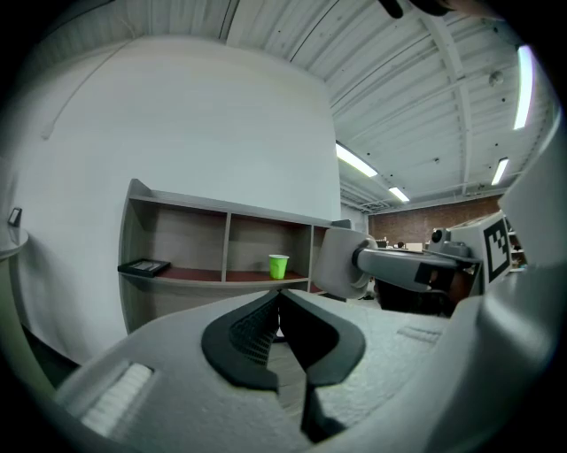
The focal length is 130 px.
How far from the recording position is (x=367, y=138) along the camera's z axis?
180.9 centimetres

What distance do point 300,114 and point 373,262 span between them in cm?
101.4

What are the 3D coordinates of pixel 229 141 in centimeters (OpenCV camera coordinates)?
(-23.8, -38.4, 52.6)

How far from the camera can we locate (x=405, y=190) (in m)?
3.318

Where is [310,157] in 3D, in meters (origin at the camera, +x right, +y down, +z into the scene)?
(0.166, -0.401, 0.733)

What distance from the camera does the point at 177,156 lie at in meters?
0.423

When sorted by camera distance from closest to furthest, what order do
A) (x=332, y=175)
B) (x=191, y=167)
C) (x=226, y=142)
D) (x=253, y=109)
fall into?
(x=191, y=167) < (x=226, y=142) < (x=253, y=109) < (x=332, y=175)

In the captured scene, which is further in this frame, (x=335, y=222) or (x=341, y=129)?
(x=341, y=129)

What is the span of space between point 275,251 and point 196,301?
0.381m

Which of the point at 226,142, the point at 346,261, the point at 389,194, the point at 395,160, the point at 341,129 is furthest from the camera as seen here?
the point at 389,194

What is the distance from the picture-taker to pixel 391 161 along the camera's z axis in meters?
2.234

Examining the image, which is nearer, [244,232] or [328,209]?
[244,232]

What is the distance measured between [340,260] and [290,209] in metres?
0.491

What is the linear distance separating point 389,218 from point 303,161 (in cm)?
568.3

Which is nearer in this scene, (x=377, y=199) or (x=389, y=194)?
(x=389, y=194)

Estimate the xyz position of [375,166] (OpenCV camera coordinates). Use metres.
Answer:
(2.114, -1.342, 2.550)

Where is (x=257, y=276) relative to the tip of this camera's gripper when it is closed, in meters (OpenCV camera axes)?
(-0.097, 0.130, 0.347)

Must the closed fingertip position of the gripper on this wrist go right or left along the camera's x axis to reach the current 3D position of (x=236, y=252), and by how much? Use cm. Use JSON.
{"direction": "left", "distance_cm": 18.9}

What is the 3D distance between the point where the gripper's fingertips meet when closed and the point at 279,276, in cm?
36.7

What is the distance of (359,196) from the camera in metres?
4.183

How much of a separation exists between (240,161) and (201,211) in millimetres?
294

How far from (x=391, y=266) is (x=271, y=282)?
0.380 meters

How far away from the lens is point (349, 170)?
281.8 centimetres

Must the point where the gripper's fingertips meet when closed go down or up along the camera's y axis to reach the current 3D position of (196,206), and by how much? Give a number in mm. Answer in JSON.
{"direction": "up", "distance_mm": 107}

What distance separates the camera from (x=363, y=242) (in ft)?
0.494

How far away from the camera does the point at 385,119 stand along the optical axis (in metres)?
1.273

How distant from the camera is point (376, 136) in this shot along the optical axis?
171.9 centimetres
